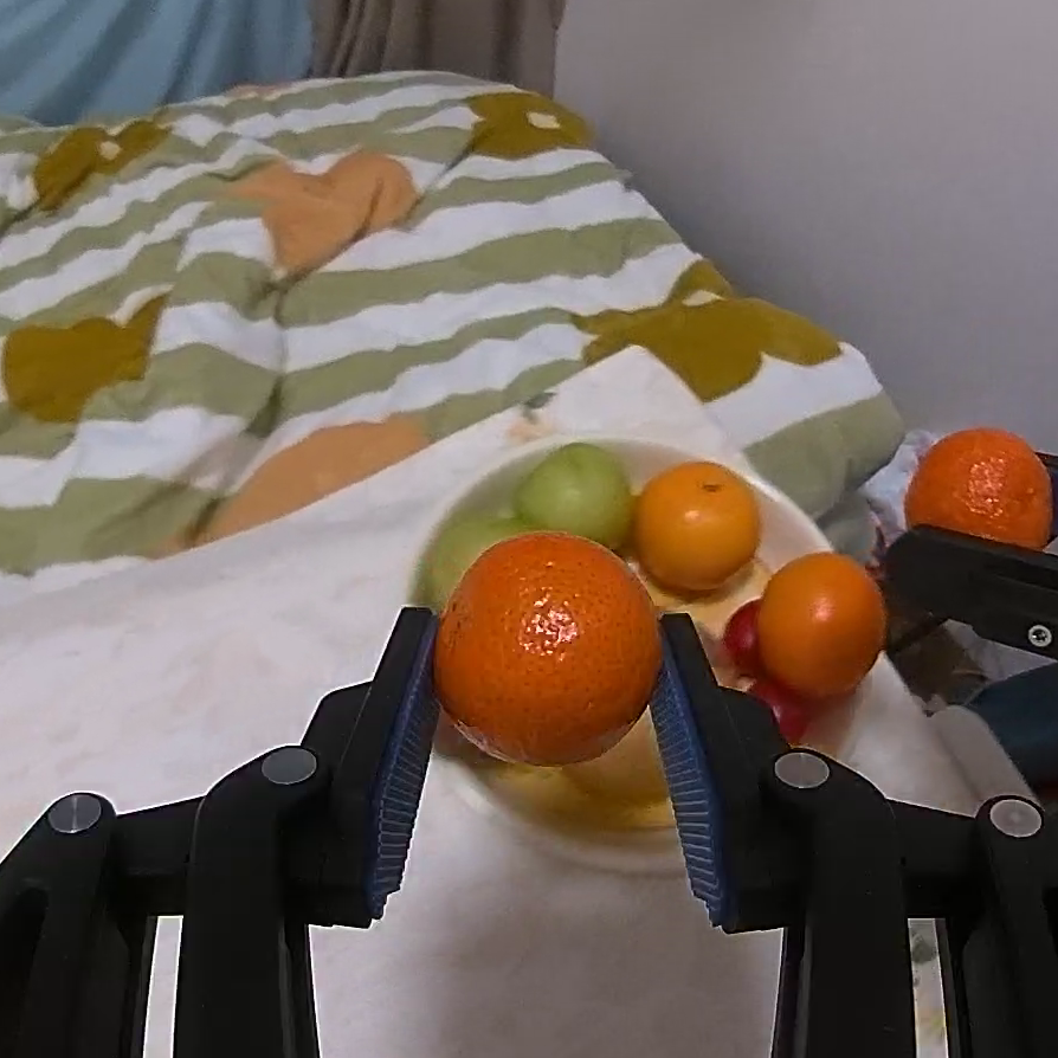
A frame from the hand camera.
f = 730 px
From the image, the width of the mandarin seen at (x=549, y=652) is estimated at 3.2 cm.
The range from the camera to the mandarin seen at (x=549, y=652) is 9.5 cm.
